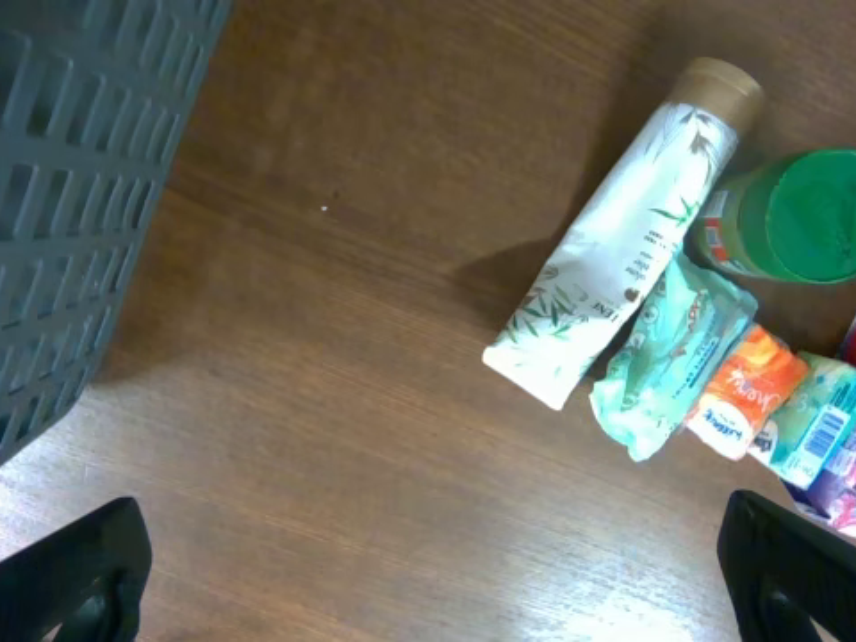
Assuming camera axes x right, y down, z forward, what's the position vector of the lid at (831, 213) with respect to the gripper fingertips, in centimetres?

19.3, -8.7, 18.5

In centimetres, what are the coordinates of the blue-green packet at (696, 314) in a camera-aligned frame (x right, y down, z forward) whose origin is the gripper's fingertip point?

14.8, -3.8, 23.4

